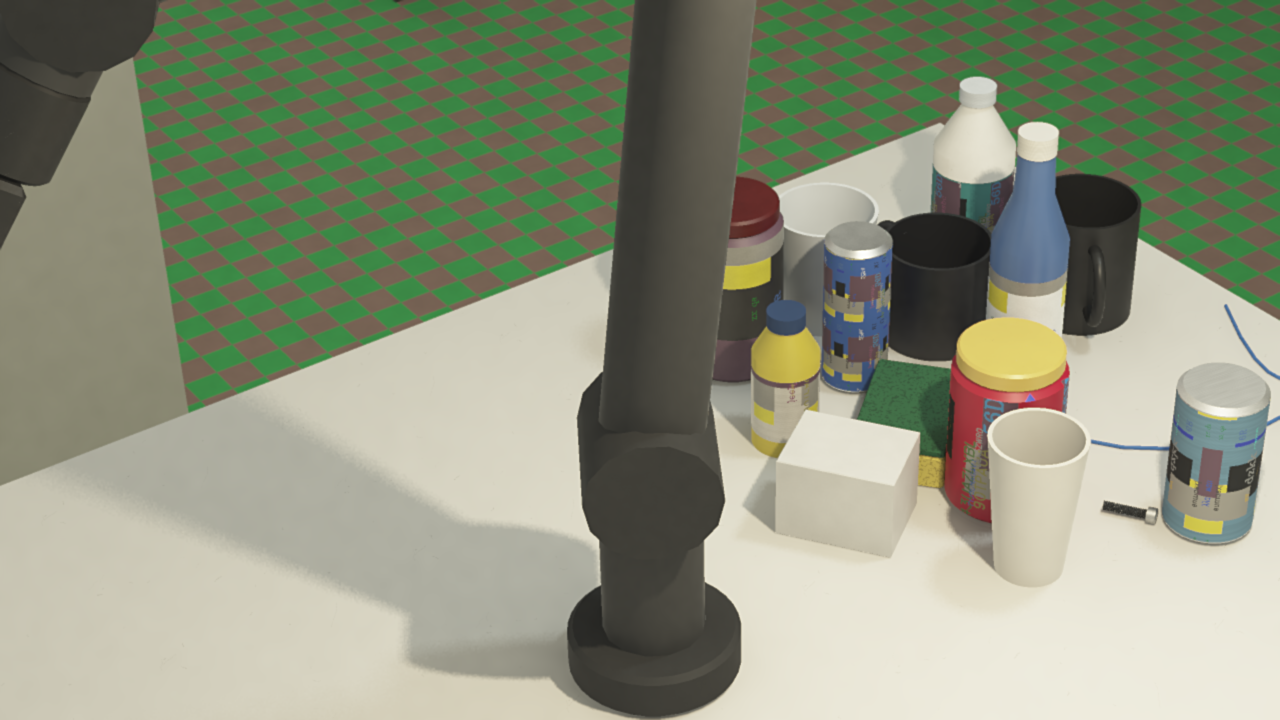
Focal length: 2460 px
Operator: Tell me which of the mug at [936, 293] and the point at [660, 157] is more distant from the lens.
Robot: the mug at [936, 293]
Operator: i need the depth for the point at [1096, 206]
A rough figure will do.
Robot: around 2.1 metres
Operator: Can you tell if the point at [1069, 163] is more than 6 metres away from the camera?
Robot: no
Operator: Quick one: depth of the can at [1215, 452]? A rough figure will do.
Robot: around 1.8 metres
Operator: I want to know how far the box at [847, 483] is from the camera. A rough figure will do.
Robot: around 1.8 metres
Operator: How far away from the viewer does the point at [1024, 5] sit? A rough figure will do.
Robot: around 4.1 metres
